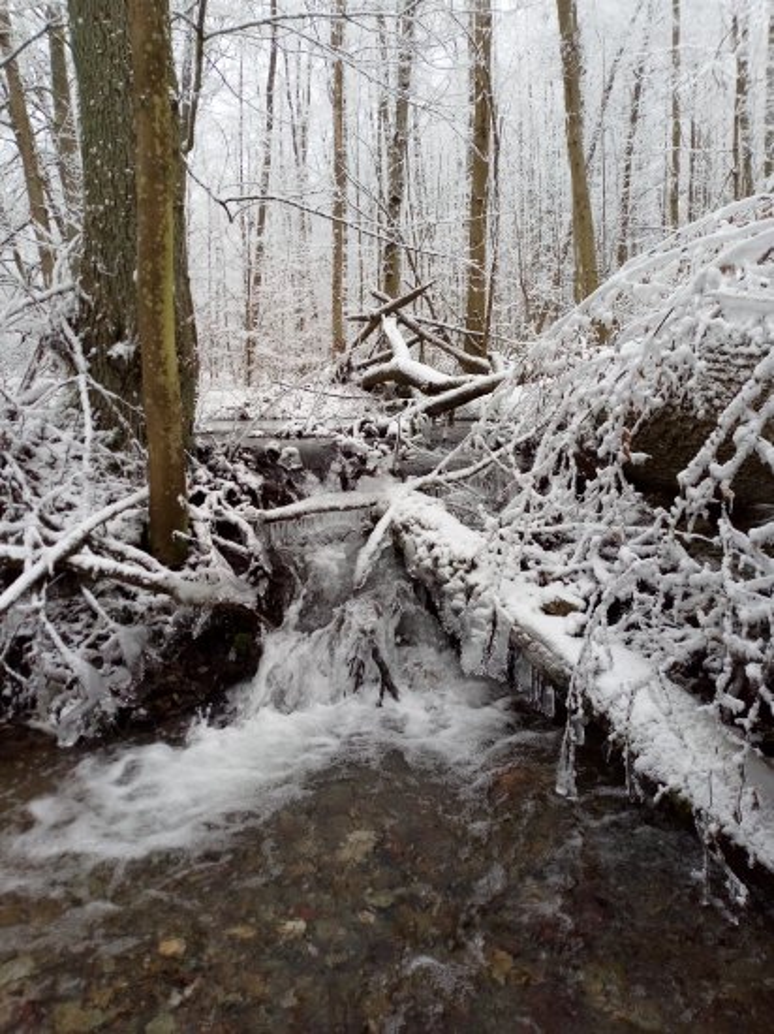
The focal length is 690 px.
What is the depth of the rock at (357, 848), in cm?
292.4
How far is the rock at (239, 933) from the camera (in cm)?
246.8
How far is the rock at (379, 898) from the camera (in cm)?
262.9
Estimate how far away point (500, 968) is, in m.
2.326
